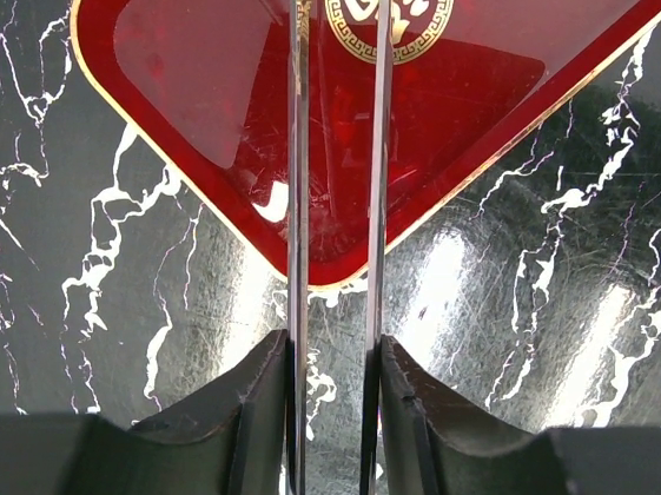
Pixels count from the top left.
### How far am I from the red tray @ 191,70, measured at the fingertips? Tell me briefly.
Something like 15.0 cm.

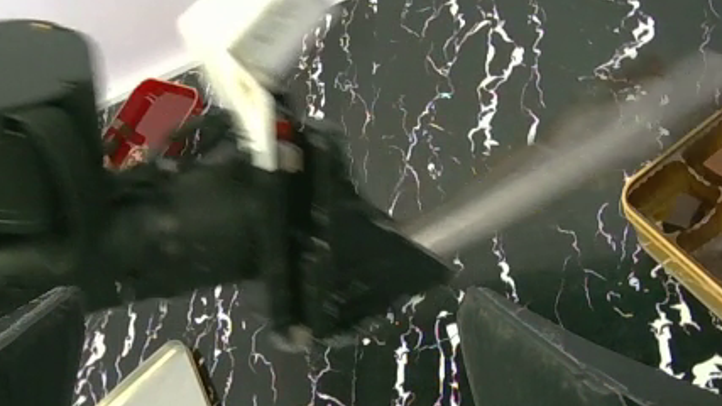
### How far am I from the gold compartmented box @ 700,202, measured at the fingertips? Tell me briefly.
Something like 39.9 cm.

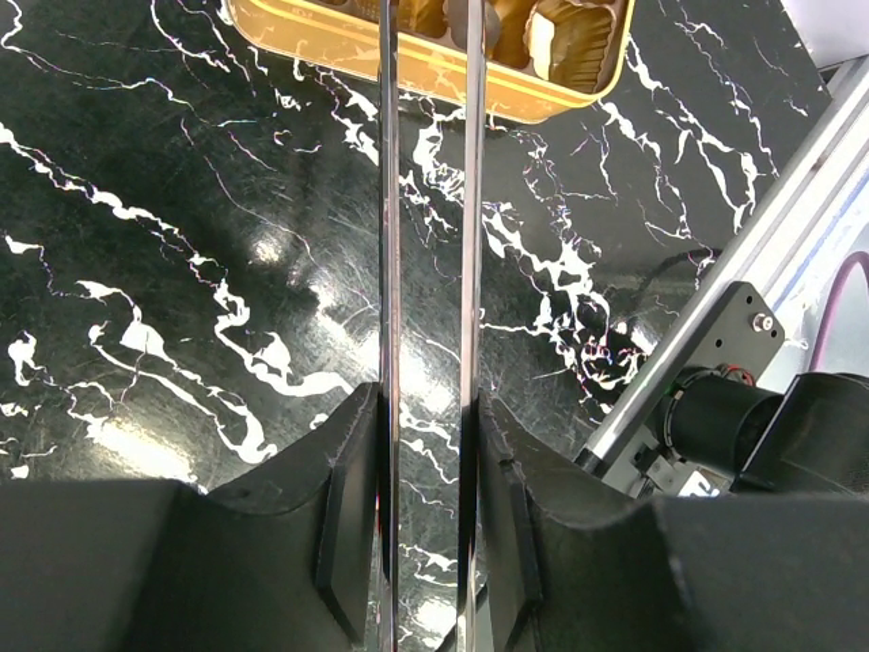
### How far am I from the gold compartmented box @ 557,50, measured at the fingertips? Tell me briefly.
Something like 22.8 cm.

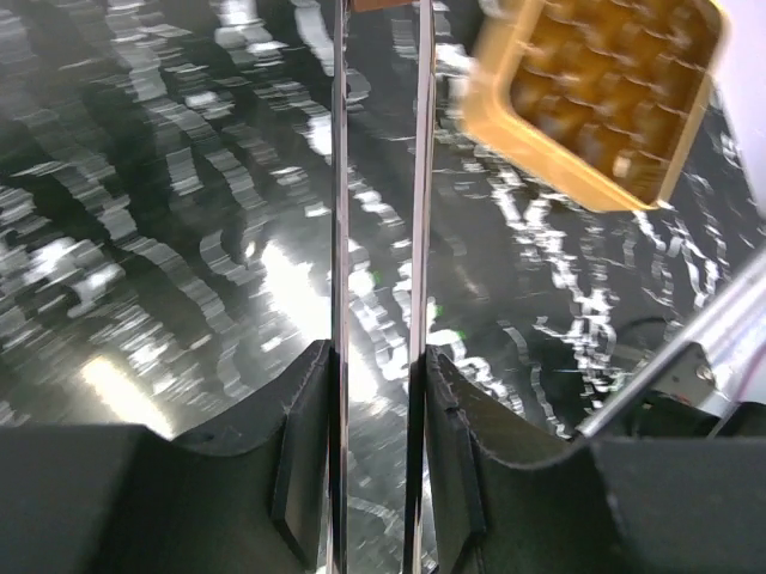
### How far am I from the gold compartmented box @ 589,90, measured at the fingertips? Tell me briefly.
Something like 33.8 cm.

